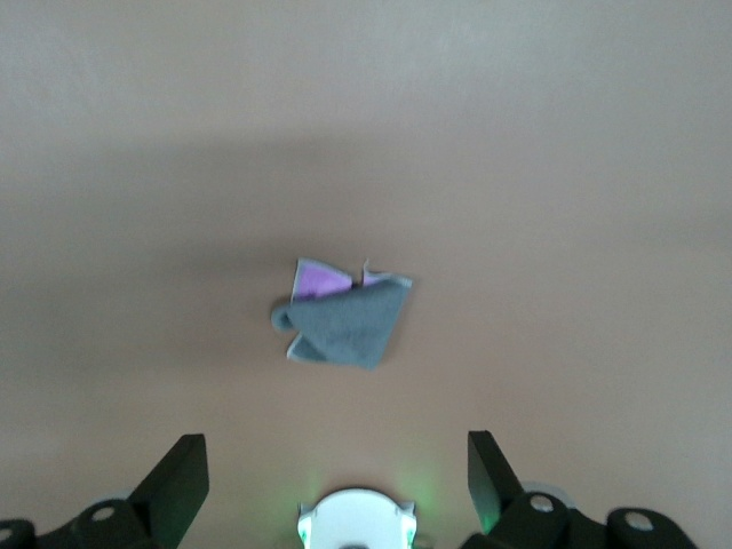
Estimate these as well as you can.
| gripper approach offset of the towel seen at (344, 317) | 37.0 cm |
